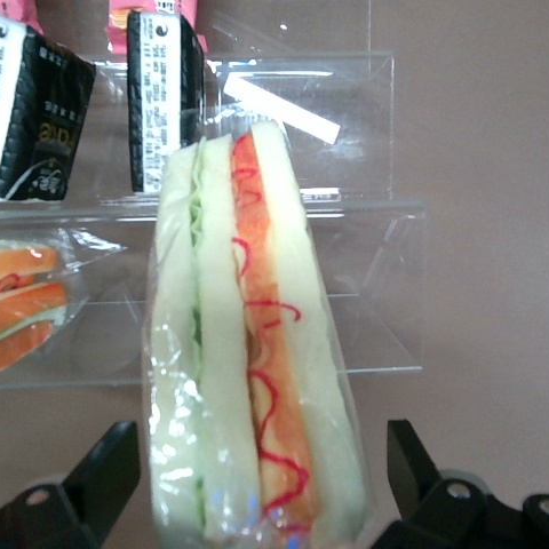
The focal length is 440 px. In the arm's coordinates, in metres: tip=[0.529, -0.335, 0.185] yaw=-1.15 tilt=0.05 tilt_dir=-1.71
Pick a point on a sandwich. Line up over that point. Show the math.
Sandwich: at (255, 366)
Spot straight below the gripper: (272, 306)
Error right in the picture ≈ -0.001 m
Error up in the picture ≈ 0.035 m, ignoring height (the point only appears below the landing spot because of the viewpoint)
Picture right, in the arm's axes = (cos(yaw), sin(yaw)) = (cos(-1.15), sin(-1.15)) = (0.408, -0.913)
Picture up, in the arm's axes = (-sin(yaw), cos(yaw)) = (0.913, 0.408)
Move = error right × picture right + error up × picture up = -0.001 × (0.408, -0.913) + 0.035 × (0.913, 0.408) = (0.032, 0.015) m
New position = tip + move = (0.529, -0.335) + (0.032, 0.015) = (0.561, -0.320) m
Length of the move = √(0.032² + 0.015²) = 0.035 m
Lined up before moving (within 0.02 m)? 0.035 ≥ 0.02, so no
